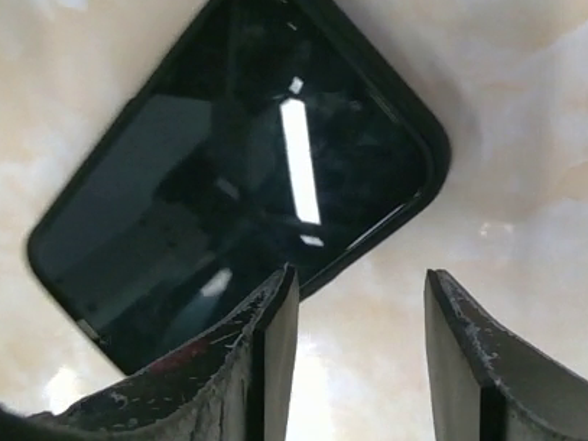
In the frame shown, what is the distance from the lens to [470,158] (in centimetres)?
15.9

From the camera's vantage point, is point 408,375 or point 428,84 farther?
point 408,375

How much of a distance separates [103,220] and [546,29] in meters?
0.147

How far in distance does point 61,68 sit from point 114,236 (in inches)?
2.19

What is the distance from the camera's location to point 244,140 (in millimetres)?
173

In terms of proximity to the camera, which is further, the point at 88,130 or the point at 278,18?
the point at 88,130

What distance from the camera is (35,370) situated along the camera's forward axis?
0.280 metres

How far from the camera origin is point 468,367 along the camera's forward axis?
0.282ft

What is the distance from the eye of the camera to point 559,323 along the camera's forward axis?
16.6 centimetres

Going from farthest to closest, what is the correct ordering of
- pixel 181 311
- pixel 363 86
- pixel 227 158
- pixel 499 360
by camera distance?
1. pixel 181 311
2. pixel 227 158
3. pixel 363 86
4. pixel 499 360

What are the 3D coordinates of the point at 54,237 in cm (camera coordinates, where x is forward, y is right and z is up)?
(22.5, -8.0, -0.6)

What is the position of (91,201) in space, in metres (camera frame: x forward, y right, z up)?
(0.211, -0.064, 0.006)

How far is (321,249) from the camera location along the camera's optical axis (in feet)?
0.580

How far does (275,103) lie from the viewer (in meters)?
0.164

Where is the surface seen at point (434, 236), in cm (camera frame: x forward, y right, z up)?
(17.3, 4.0, -0.4)

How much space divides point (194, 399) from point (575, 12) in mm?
117

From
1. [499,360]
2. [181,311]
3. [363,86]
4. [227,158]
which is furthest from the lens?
[181,311]

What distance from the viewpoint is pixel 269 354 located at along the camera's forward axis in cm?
10.5

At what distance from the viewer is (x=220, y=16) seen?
0.162 meters

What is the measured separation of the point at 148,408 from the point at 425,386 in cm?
13.9

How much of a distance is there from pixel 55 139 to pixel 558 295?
0.168 m

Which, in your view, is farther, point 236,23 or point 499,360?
point 236,23
